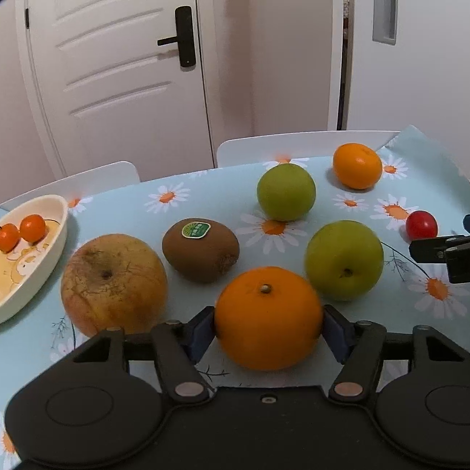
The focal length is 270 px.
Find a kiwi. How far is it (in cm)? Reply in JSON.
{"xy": [201, 250], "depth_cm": 18.0}
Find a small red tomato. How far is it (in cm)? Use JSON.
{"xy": [422, 224], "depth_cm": 21.4}
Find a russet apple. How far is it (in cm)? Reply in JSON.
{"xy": [114, 284], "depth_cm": 13.1}
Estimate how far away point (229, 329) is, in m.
0.126
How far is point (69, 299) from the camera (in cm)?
12.2
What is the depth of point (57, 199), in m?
0.245
